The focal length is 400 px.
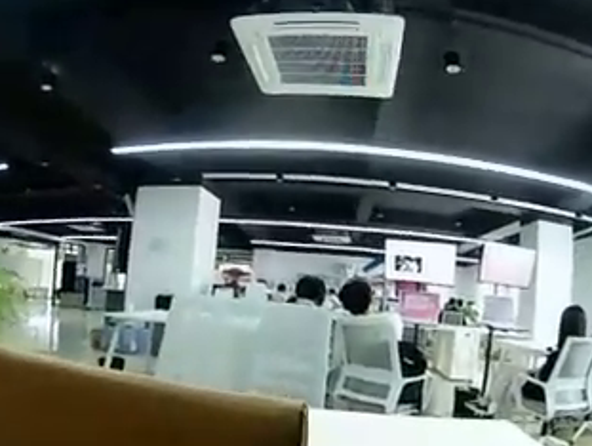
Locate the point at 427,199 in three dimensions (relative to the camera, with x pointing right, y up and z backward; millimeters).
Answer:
(1752, 366, -5203)

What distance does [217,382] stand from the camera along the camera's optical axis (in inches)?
36.63

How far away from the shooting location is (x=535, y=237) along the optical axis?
4.973 metres

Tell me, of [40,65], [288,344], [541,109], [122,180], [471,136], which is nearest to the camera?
[288,344]

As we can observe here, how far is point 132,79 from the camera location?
2905 millimetres

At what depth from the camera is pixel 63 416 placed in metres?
0.140

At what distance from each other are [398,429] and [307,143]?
3.431 m

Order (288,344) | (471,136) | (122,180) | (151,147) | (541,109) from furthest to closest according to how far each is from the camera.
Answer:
(122,180) > (151,147) > (471,136) > (541,109) > (288,344)

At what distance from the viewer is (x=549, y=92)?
265.1 centimetres

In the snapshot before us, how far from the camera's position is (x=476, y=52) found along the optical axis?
96.34 inches

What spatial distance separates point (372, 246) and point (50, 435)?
5053 millimetres

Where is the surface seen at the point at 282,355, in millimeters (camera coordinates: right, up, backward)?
(-32, -329, -963)

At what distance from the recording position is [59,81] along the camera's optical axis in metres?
2.756

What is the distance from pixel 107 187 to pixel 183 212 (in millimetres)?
1031

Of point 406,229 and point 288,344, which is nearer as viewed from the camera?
point 288,344

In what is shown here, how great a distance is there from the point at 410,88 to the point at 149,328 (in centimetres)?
328.2

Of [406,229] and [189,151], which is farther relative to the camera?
[406,229]

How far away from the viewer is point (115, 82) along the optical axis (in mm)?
2923

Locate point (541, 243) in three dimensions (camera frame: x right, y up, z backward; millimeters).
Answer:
(3466, -113, -4925)

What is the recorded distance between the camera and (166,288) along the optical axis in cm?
474.0

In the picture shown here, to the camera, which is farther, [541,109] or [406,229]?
[406,229]

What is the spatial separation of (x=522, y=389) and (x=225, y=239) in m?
3.878

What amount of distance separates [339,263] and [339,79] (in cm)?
284.7
